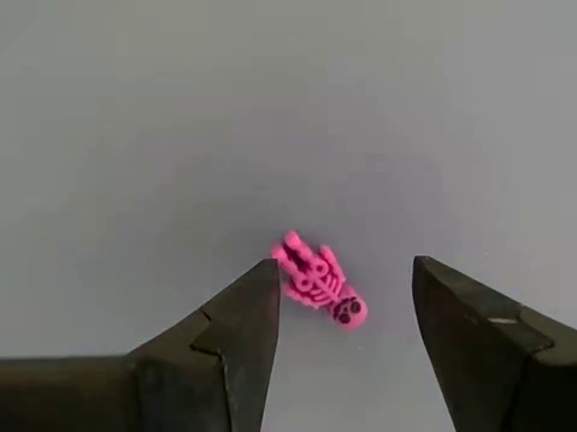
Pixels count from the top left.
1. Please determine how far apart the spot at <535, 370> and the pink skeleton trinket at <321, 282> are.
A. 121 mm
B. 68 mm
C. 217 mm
B
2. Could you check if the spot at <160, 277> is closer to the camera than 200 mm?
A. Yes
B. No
A
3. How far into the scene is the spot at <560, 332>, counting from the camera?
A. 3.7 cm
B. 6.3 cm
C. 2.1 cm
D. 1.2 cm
B
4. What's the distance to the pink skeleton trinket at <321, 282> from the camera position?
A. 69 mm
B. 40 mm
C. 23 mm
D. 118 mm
D
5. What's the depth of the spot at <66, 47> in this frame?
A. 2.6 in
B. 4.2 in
B
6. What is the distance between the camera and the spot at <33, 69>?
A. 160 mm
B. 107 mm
B
